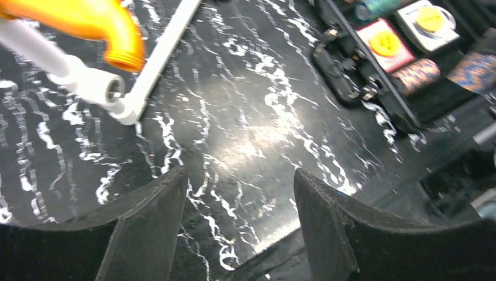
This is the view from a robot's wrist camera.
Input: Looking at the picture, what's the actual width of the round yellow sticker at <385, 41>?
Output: 0.049m
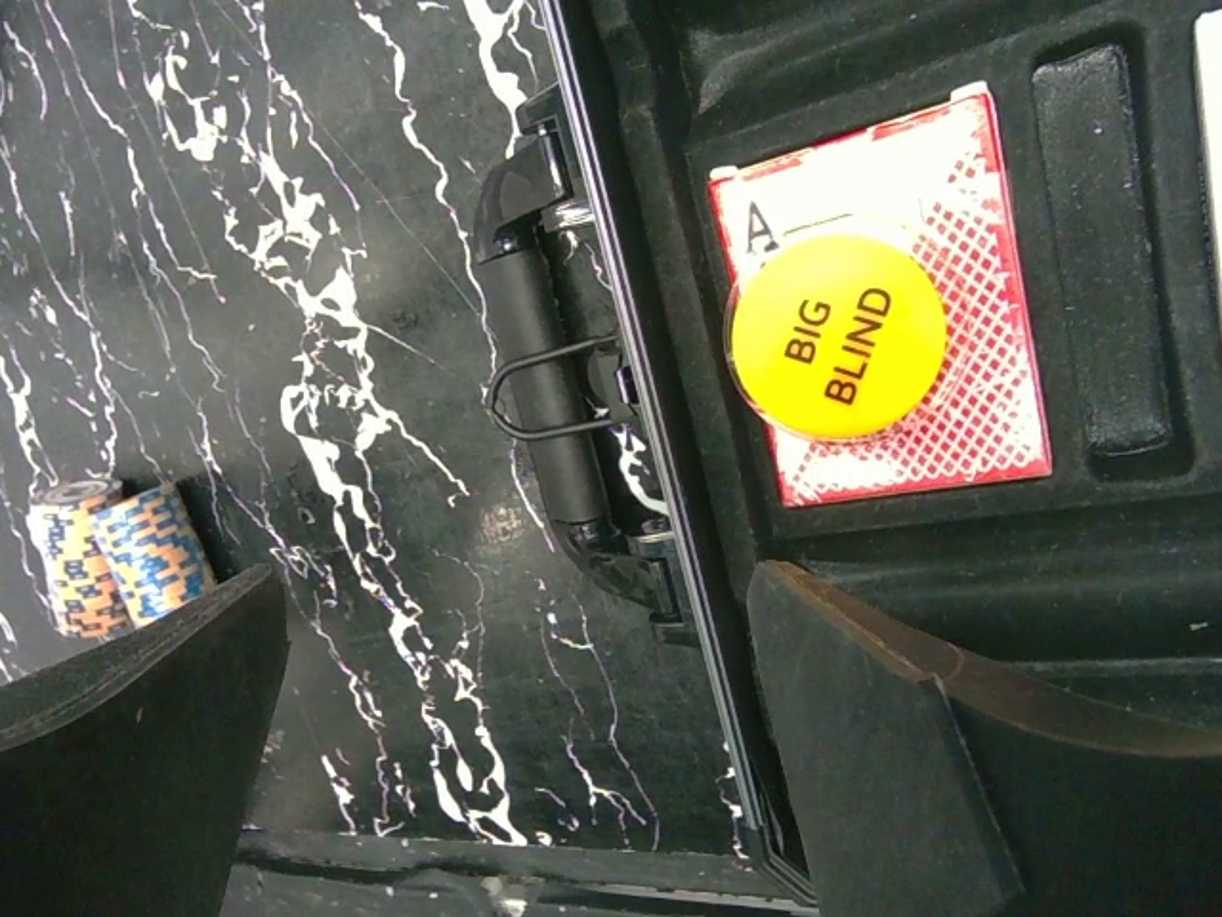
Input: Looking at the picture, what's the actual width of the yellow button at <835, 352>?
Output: 0.049m
